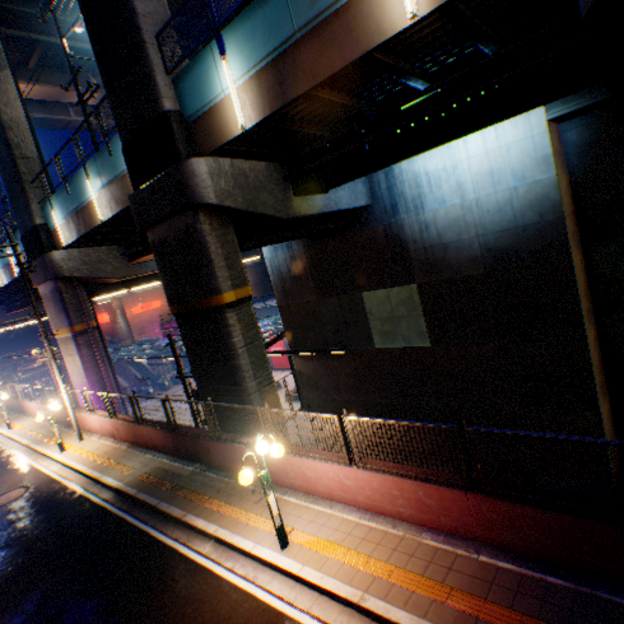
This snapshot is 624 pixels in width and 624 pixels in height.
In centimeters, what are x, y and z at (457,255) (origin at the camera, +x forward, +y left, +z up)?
(1742, -608, 239)

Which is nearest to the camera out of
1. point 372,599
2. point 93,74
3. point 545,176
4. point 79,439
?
point 372,599

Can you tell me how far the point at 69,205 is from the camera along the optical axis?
63.4 feet

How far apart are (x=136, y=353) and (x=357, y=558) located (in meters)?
55.4

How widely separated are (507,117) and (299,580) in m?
12.6

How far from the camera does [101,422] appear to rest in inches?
710

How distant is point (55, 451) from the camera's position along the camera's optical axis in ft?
59.0

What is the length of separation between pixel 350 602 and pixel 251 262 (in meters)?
69.0

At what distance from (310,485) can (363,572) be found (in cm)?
274

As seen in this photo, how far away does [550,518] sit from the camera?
642cm

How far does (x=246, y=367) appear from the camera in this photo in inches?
528

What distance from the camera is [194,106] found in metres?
12.0

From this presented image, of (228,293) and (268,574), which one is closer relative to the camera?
(268,574)

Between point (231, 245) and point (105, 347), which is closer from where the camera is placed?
point (231, 245)

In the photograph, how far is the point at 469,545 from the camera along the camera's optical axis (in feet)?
24.1

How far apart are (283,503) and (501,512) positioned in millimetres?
5021

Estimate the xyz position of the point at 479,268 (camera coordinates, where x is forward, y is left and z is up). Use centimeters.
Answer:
(1703, -681, 181)

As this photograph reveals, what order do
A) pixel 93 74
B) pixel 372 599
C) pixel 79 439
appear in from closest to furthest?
pixel 372 599 → pixel 79 439 → pixel 93 74

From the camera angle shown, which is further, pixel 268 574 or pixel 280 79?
pixel 280 79

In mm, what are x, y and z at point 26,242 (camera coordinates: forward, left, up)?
(22605, 16502, 4010)

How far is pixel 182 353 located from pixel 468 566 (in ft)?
178

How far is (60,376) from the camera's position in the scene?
59.2 feet

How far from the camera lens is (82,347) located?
22.3 m
